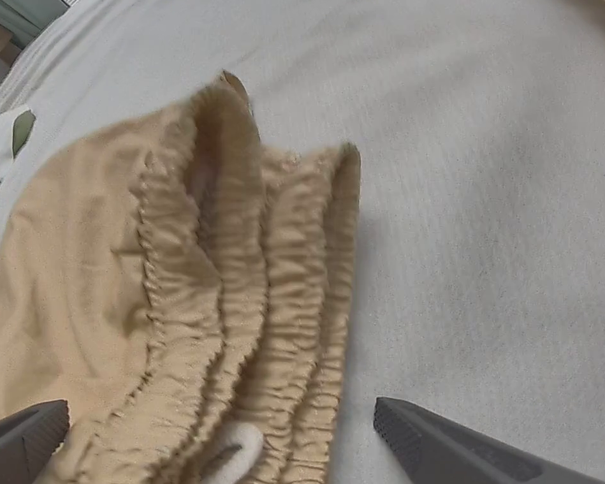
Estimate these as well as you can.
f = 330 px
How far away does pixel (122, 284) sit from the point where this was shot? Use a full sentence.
The range from the camera to pixel (122, 284) is 107 millimeters.
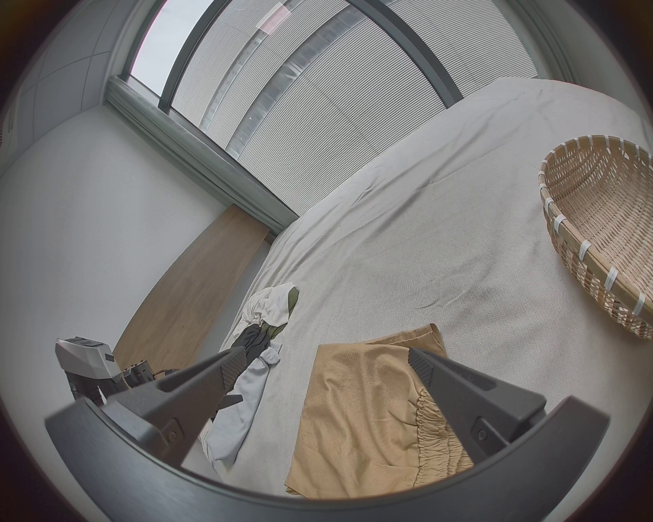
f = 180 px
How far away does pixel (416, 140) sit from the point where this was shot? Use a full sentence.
The range from the camera to pixel (416, 140) is 628 millimeters.
